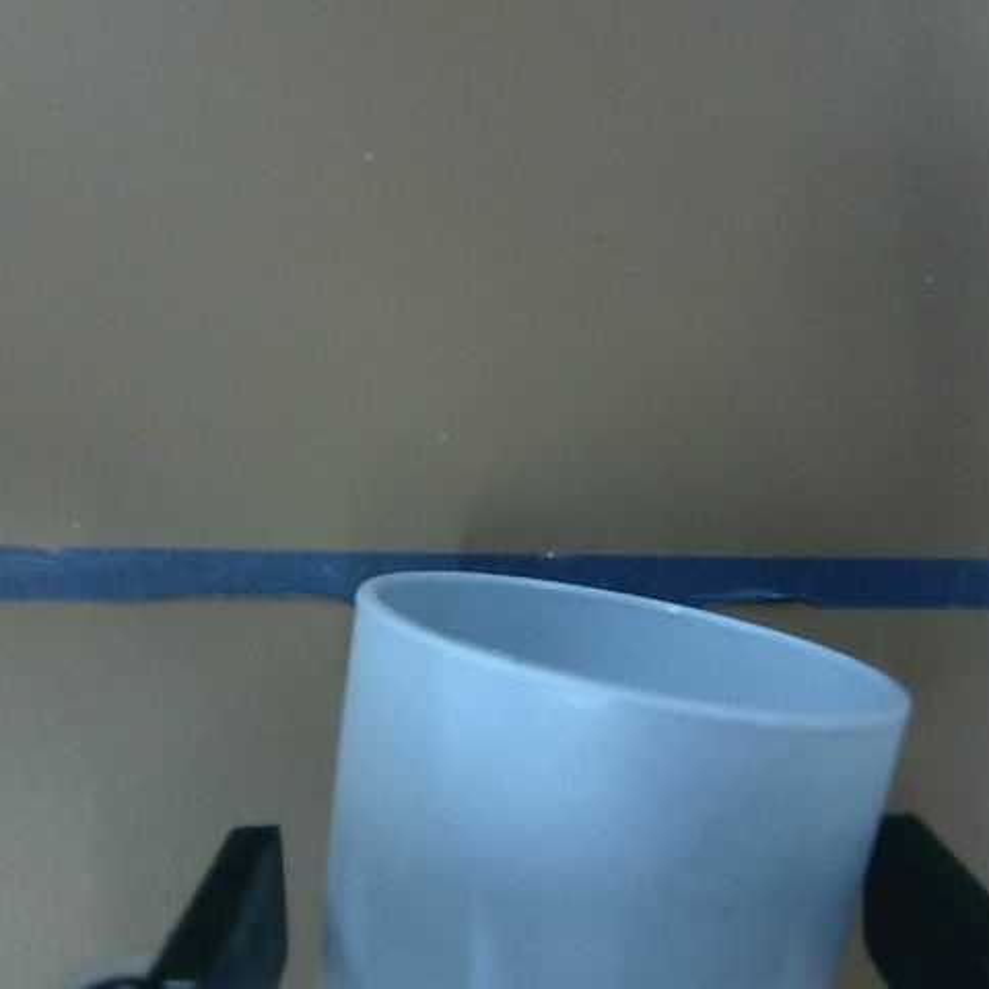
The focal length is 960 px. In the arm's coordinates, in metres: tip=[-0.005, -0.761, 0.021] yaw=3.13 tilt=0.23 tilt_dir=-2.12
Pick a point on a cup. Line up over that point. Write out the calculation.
Cup: pixel (617, 825)
Going straight down, the gripper lands at: (568, 842)
Offset right in the image ~ -0.002 m
Offset up in the image ~ 0.015 m
Image right, in the arm's axes = (cos(yaw), sin(yaw)) = (cos(3.13), sin(3.13)) = (-1.000, 0.012)
Image up, in the arm's axes = (-sin(yaw), cos(yaw)) = (-0.012, -1.000)
Move = offset right * image right + offset up * image up = -0.002 * (-1.000, 0.012) + 0.015 * (-0.012, -1.000) = (0.002, -0.015) m
Target = tip + move = (-0.005, -0.761) + (0.002, -0.015) = (-0.003, -0.776) m
Distance to move = sqrt(0.002**2 + (-0.015)**2) = 0.015 m
Lined up before moving (within 0.02 m)? 0.015 < 0.02, so yes
